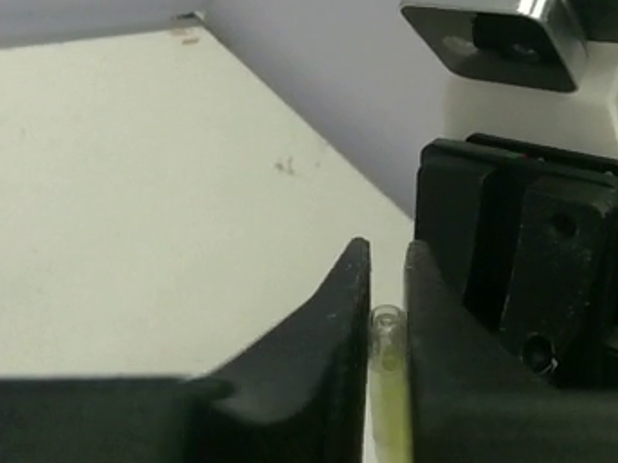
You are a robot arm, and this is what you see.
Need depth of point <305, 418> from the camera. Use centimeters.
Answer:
7.2
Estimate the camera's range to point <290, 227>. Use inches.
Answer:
29.7
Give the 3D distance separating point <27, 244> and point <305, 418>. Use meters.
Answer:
0.581
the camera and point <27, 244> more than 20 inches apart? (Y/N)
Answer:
Y.
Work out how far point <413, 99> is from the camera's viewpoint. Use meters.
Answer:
0.852
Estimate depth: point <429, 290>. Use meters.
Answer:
0.113
